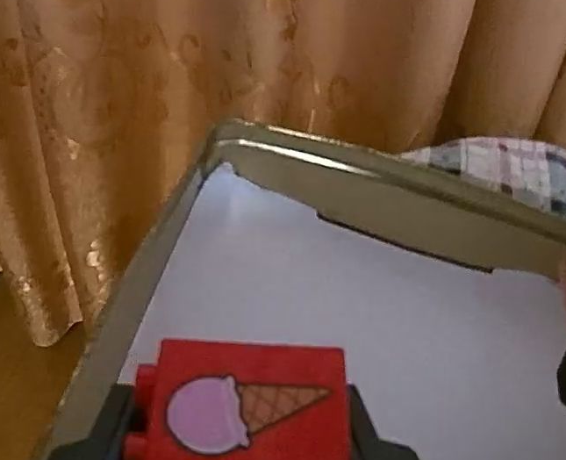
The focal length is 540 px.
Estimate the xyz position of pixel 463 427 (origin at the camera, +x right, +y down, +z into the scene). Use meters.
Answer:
(0.071, 0.075, 0.190)

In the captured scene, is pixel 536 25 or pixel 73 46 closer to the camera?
pixel 536 25

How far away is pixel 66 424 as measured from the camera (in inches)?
4.92

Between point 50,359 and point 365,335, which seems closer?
point 365,335

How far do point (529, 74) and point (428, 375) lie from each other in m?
0.29

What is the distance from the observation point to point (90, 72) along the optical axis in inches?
18.56

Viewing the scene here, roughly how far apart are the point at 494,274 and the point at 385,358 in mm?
82

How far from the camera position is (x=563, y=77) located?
372 millimetres

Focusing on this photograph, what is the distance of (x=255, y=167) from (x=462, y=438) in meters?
0.14

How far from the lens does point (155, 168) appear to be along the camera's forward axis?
613 mm

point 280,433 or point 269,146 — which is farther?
point 269,146

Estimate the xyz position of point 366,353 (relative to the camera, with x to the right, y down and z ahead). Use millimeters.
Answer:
(33, 48, 207)

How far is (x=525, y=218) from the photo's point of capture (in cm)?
23.1

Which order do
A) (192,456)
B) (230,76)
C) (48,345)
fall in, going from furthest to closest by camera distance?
(48,345), (230,76), (192,456)

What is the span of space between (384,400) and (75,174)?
0.45 meters

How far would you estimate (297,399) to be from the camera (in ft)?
0.32

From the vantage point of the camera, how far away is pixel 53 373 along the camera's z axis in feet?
2.62

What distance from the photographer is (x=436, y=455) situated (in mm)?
181

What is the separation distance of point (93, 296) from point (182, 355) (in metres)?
0.63

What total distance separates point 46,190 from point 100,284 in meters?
0.14

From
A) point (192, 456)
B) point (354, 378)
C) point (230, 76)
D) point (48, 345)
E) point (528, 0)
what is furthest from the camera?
point (48, 345)

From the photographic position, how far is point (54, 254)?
70.6 cm

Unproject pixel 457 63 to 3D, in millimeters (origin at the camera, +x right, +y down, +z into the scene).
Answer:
(137, -130, 389)
